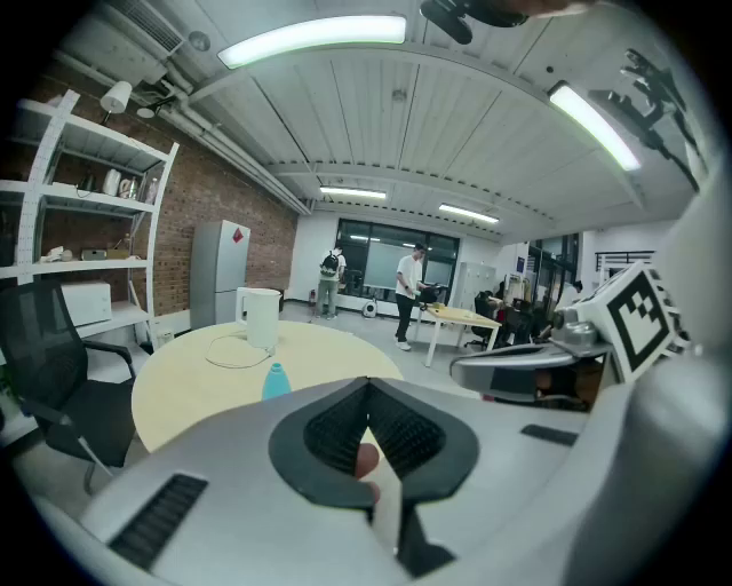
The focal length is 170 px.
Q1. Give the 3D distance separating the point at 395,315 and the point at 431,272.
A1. approx. 1.71 meters

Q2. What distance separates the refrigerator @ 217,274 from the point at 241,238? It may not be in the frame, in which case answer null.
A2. approx. 0.60 meters

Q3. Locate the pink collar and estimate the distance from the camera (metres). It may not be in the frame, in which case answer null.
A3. null

